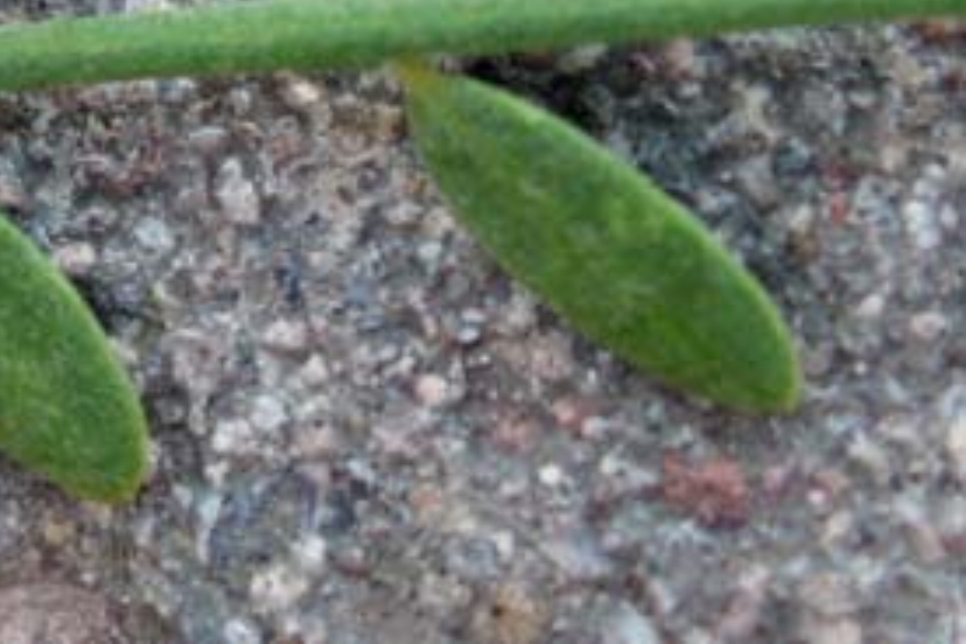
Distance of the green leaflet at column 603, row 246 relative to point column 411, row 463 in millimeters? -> 9mm
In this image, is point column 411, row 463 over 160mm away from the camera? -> No
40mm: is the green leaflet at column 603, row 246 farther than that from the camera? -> Yes
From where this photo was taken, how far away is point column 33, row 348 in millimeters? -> 105mm
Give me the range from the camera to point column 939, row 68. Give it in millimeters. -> 105mm
